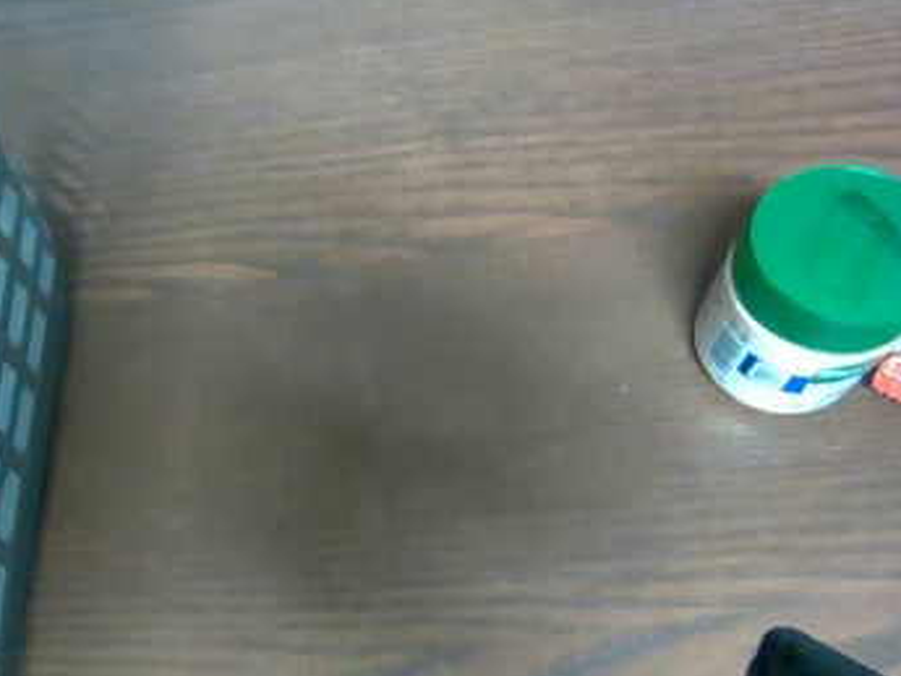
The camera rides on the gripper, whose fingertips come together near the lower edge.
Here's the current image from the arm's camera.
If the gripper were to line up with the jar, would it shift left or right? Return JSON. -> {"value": "right"}
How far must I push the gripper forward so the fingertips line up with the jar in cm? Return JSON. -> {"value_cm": 20.1}
